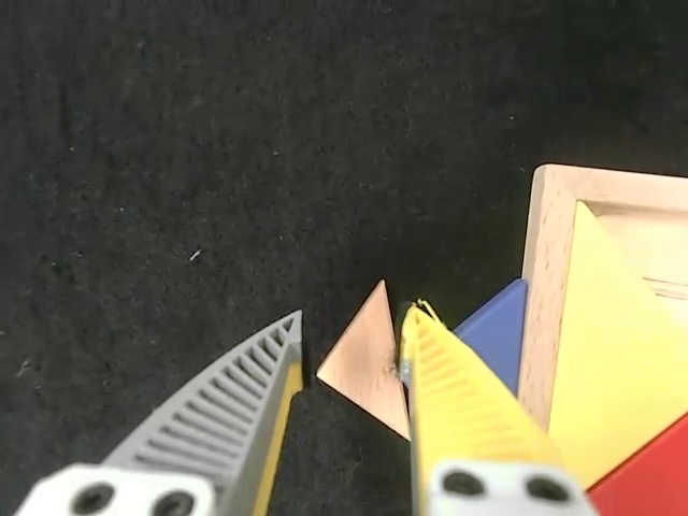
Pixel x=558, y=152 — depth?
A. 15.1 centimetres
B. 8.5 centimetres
A
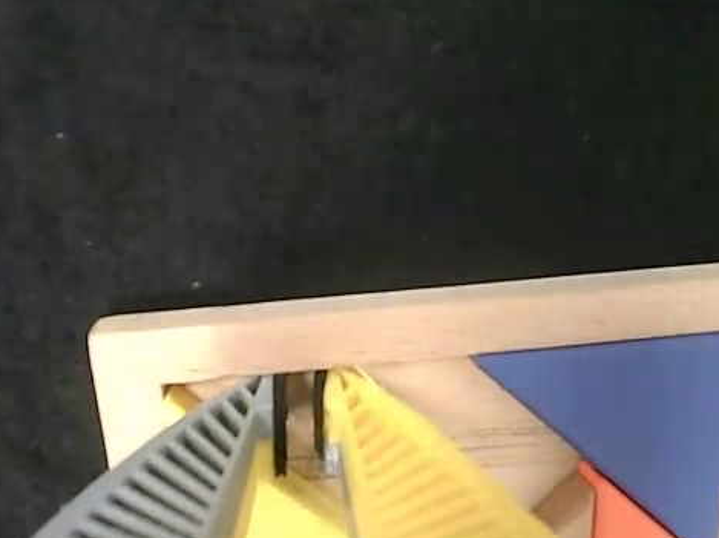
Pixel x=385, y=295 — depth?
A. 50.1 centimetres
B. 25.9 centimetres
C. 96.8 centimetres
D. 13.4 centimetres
D
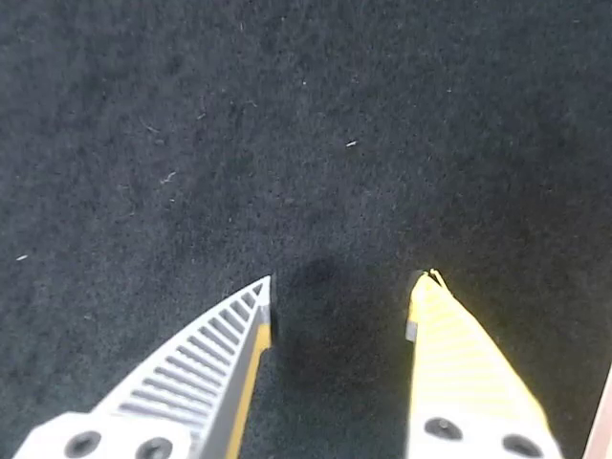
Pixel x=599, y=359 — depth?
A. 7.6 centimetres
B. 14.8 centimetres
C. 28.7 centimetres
B
